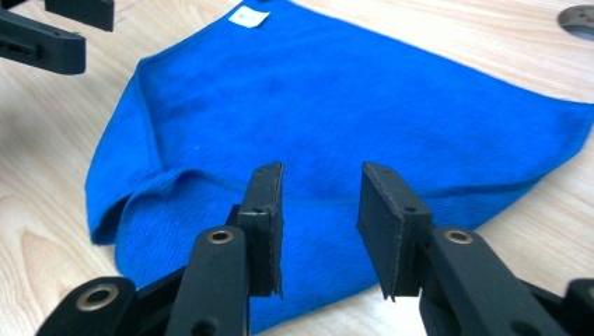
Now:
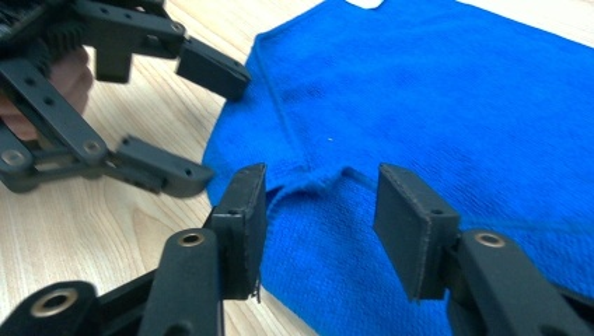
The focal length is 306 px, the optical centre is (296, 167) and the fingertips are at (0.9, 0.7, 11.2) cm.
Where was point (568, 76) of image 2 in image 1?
[406, 75]
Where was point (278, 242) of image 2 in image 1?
[133, 241]
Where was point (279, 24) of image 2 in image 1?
[167, 47]
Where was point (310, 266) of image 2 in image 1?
[161, 257]
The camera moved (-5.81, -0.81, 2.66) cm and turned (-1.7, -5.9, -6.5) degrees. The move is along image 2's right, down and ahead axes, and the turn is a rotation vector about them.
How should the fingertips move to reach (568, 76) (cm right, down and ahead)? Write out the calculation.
Match in image 1: (406, 75)
Lens distortion: small
Without the rotation = (406, 75) rotated by (1.7, 5.9, 6.5) degrees = (455, 76)
Disparity in x = 455 - 568 = -113 px
Pixels from centre = 455 - 296 = 159 px
Depth = (focal length * move right - pixels from centre * move ahead) / disparity = (306 * (-5.81) - 159 * 2.66) / (-113) = (-1777.86 - 422.94) / (-113) = -2200.8 / (-113) = 19.5 cm
Right of the camera ≈ 17.5 cm
Down from the camera ≈ -5.9 cm
Offset = (right, down, depth) - fingertips = (17.5, -5.9, 19.5) - (0.9, 0.7, 11.2) = (16.6, -6.6, 8.3) cm
Is that point where the fingertips would close? no
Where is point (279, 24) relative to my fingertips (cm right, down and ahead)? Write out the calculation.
Match in image 1: (167, 47)
Lens distortion: small
Without the rotation = (167, 47) rotated by (1.7, 5.9, 6.5) degrees = (216, 29)
Disparity in x = 216 - 279 = -63 px
Pixels from centre = 216 - 296 = -80 px
Depth = (focal length * move right - pixels from centre * move ahead) / disparity = (306 * (-5.81) - (-80) * 2.66) / (-63) = (-1777.86 - (-212.8)) / (-63) = -1565.06 / (-63) = 24.8 cm
Right of the camera ≈ -1.4 cm
Down from the camera ≈ -11.8 cm
Offset = (right, down, depth) - fingertips = (-1.4, -11.8, 24.8) - (0.9, 0.7, 11.2) = (-2.3, -12.5, 13.6) cm
Is that point where the fingertips would close? no
